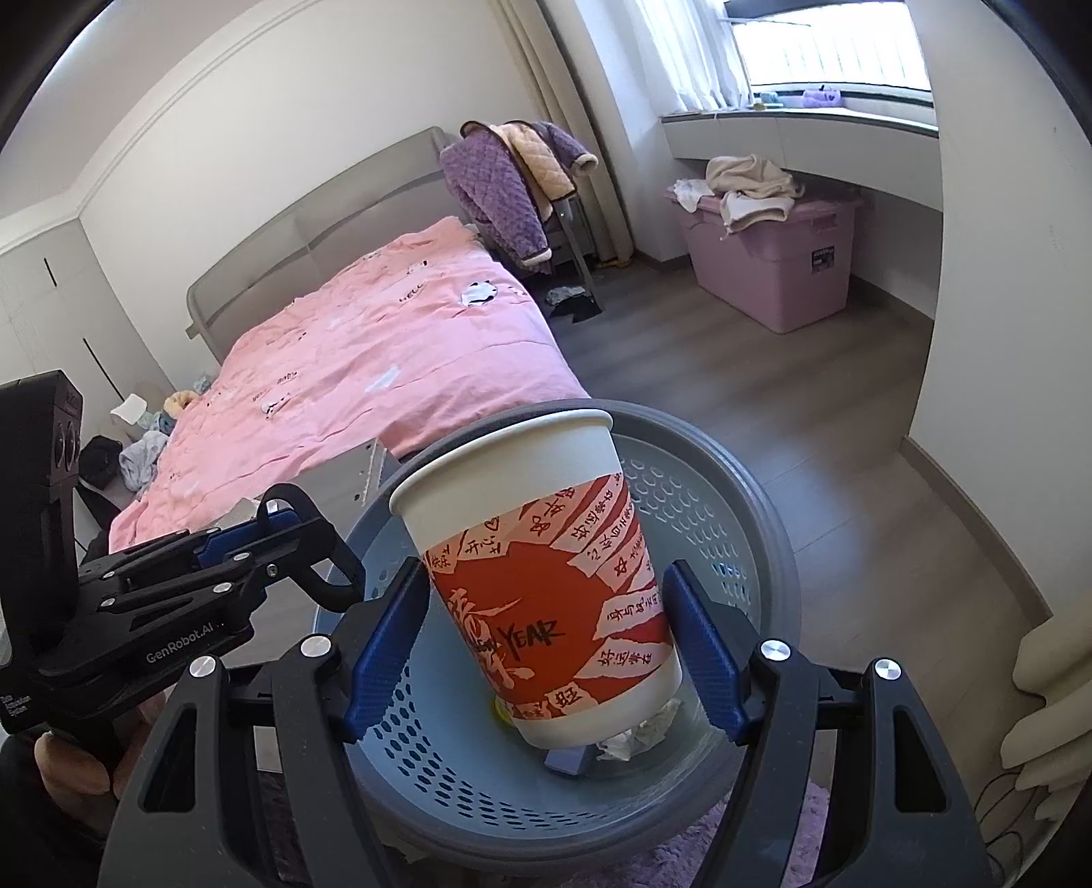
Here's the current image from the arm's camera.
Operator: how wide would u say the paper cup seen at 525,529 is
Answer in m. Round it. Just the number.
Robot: 0.05
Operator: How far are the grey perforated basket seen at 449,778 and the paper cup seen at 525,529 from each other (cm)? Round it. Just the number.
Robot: 21
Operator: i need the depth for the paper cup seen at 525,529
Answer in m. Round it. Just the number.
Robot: 0.09
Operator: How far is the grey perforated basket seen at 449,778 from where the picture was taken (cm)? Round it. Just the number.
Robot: 19
